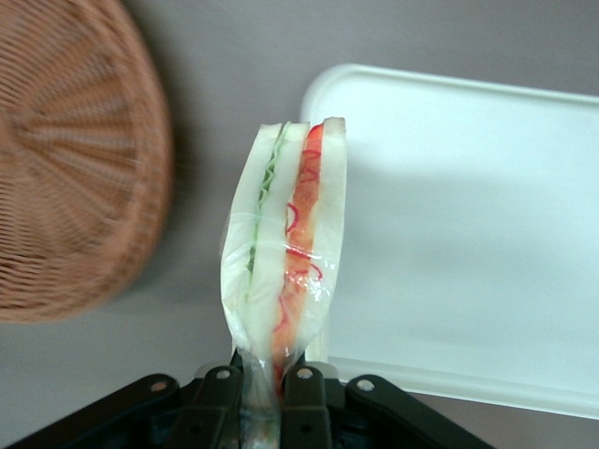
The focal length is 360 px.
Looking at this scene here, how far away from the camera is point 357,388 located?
10.7 centimetres

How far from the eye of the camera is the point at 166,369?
35.8 cm

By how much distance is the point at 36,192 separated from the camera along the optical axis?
29.5 cm

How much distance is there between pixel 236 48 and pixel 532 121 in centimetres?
21.8

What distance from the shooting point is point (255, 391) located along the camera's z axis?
0.121 metres

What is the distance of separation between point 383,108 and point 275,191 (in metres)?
0.152

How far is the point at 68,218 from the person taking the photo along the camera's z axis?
29.9 cm

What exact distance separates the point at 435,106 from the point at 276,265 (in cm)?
19.5

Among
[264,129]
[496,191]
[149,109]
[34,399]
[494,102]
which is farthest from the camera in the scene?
[34,399]

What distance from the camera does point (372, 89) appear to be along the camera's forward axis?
26.0 cm

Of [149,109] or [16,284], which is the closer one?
[149,109]

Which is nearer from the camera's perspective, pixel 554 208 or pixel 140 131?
pixel 140 131

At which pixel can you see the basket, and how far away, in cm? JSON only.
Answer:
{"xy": [65, 158], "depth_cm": 28.3}

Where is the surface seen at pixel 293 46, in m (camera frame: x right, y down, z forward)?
(-0.006, -0.130, 0.256)

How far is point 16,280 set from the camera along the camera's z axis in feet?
0.992

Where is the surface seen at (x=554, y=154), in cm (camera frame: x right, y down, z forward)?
(18.5, -5.5, 26.5)

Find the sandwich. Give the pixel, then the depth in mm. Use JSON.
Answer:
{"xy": [284, 253], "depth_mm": 132}

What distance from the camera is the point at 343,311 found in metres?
0.322

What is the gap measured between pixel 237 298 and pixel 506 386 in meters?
0.321

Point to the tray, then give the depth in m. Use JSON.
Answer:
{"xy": [459, 224], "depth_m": 0.287}
